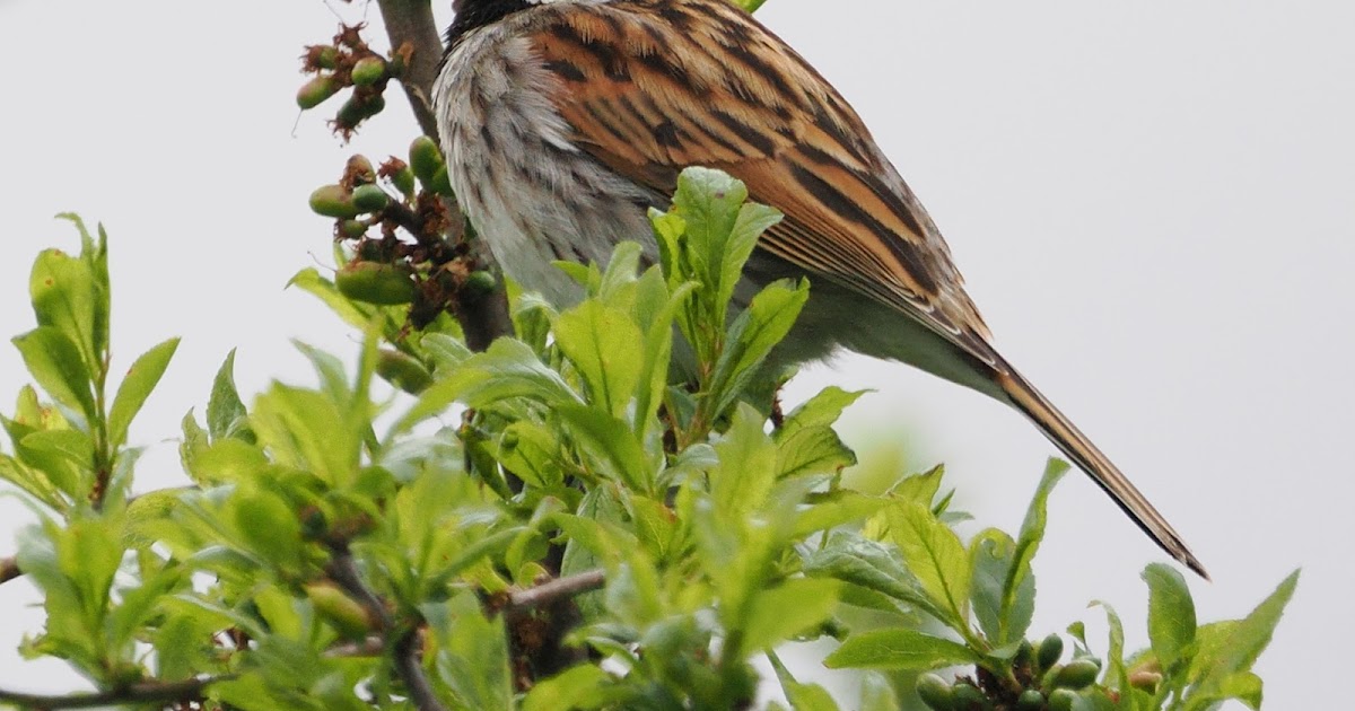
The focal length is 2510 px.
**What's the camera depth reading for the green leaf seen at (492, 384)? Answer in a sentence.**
The distance from the camera to the green leaf seen at (492, 384) is 13.2 in.

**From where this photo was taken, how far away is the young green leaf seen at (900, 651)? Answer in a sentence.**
Seen from the camera, the young green leaf seen at (900, 651) lies at a depth of 13.6 in.

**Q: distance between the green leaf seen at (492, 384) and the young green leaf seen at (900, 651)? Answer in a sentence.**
The green leaf seen at (492, 384) and the young green leaf seen at (900, 651) are 2.7 in apart.

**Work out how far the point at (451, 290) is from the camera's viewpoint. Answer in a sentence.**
The point at (451, 290) appears at a camera distance of 18.5 in.

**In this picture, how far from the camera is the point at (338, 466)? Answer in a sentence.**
In camera coordinates, the point at (338, 466) has a depth of 11.9 in.

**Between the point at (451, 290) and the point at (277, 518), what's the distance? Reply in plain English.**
Straight-line distance, the point at (451, 290) to the point at (277, 518): 7.0 in.

